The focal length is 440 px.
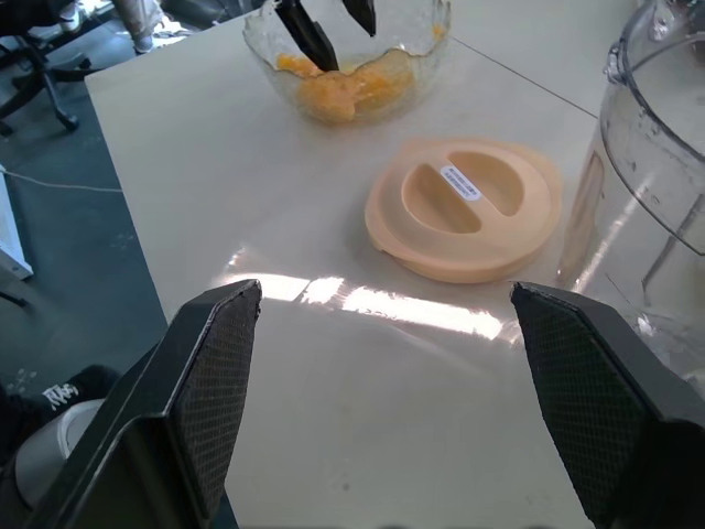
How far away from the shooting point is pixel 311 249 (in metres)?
0.326

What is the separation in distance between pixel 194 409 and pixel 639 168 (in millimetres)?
113

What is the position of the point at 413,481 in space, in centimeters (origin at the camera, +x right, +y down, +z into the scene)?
(3.4, 11.3, 22.3)

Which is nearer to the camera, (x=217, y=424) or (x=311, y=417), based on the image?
(x=217, y=424)

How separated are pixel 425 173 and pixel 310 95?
0.428 ft

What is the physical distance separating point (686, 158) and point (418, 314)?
20.0cm

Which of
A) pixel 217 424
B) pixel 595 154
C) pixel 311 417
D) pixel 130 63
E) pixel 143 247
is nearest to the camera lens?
pixel 217 424

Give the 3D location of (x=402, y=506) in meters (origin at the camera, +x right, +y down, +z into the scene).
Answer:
(0.027, 0.123, 0.217)

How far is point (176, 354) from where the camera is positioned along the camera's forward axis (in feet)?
0.214

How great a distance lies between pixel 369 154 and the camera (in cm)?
38.1

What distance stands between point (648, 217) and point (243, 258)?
0.893 ft

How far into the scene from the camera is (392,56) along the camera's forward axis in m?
0.349

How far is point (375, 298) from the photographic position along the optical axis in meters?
0.292

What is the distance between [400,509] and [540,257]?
179 millimetres

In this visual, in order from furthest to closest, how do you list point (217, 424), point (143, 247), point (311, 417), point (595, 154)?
point (143, 247), point (311, 417), point (595, 154), point (217, 424)

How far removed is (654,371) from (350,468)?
7.82 inches

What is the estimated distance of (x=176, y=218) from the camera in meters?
0.374

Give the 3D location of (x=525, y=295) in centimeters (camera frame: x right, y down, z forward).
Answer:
(3.9, 0.7, 9.5)

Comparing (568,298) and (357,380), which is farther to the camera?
(357,380)

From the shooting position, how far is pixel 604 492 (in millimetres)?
66

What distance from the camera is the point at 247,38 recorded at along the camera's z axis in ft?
1.303

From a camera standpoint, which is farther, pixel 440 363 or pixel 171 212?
pixel 171 212

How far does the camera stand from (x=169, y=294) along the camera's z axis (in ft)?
1.064
